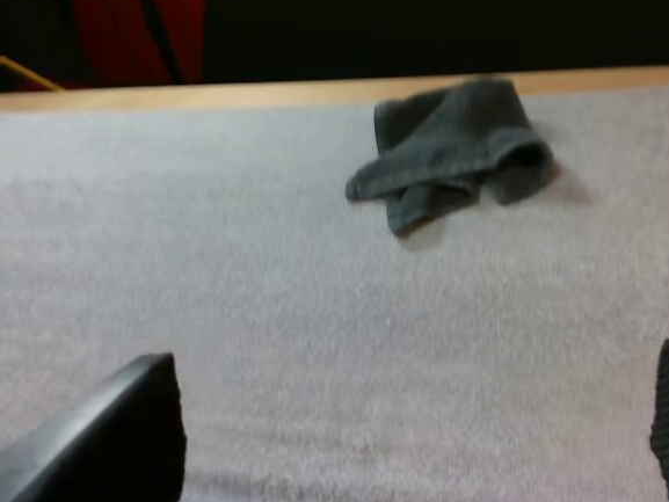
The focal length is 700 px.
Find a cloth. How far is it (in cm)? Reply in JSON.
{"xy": [462, 137], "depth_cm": 69.8}
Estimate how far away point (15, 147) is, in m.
0.892
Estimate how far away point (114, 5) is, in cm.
130.9
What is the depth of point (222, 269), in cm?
64.8
